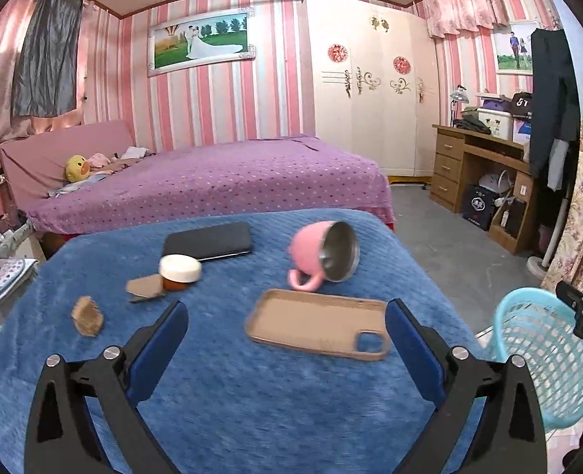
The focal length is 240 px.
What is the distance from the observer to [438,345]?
6.9cm

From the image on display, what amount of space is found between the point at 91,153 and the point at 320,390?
8.402 ft

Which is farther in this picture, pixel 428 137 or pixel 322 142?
pixel 428 137

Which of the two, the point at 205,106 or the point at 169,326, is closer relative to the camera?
the point at 169,326

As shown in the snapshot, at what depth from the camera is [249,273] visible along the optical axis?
33.6cm

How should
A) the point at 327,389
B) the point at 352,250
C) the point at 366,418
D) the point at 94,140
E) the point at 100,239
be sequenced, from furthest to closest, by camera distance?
the point at 94,140 > the point at 100,239 > the point at 352,250 > the point at 327,389 > the point at 366,418

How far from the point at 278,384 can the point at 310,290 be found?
12.4 cm

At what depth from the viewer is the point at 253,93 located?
8.133 ft

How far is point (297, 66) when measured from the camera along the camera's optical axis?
2385 mm

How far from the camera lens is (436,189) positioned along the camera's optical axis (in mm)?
2001

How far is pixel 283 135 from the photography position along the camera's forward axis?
276.2 cm

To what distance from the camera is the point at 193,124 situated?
8.310 ft

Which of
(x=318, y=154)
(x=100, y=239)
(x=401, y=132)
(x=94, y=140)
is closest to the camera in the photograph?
(x=100, y=239)

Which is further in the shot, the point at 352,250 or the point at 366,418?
the point at 352,250

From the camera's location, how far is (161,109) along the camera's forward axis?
2353mm

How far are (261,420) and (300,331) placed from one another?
105 mm

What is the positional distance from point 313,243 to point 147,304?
0.233m

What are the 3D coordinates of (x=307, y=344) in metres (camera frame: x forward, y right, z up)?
(0.224, 0.016, -0.107)

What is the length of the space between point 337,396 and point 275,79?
302.4cm

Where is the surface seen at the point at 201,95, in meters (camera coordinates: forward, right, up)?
(2.384, -1.063, 1.678)

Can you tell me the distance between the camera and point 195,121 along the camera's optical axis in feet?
8.251

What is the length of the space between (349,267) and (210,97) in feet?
9.459

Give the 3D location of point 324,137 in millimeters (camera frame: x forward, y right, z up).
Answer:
(2242, 335, 986)
